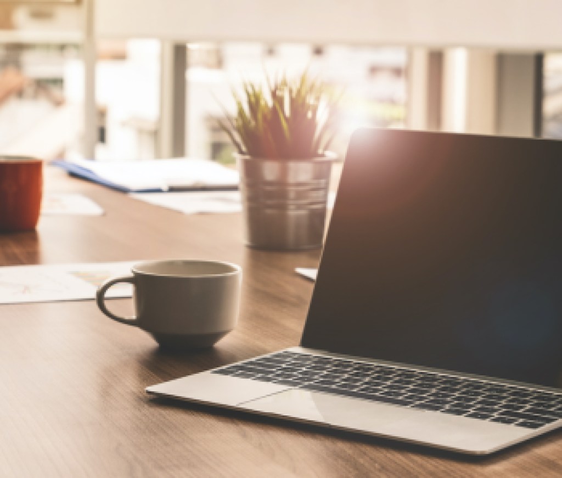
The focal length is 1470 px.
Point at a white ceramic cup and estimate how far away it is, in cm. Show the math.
Pixel: (181, 301)
Opposite edges: (96, 299), (239, 303)
Span in the image = √((239 − 96)² + (303 − 299)²) = 143 px
Real span ≈ 11.0 cm
Depth = focal length × real span ÷ span in the image = 1470 × 11.0 ÷ 143 = 113.1 cm
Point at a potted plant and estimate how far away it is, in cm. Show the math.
Pixel: (283, 160)
Opposite edges: (283, 77), (285, 249)
Span in the image = √((285 − 283)² + (249 − 77)²) = 172 px
Real span ≈ 18.2 cm
Depth = focal length × real span ÷ span in the image = 1470 × 18.2 ÷ 172 = 155.5 cm
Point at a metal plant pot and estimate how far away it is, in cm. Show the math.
Pixel: (284, 201)
Opposite edges: (279, 249), (291, 159)
Span in the image = √((291 − 279)² + (249 − 159)²) = 91 px
Real span ≈ 9.7 cm
Depth = focal length × real span ÷ span in the image = 1470 × 9.7 ÷ 91 = 156.7 cm
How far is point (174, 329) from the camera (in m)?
1.13
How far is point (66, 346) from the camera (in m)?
1.16
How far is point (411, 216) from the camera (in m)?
1.15
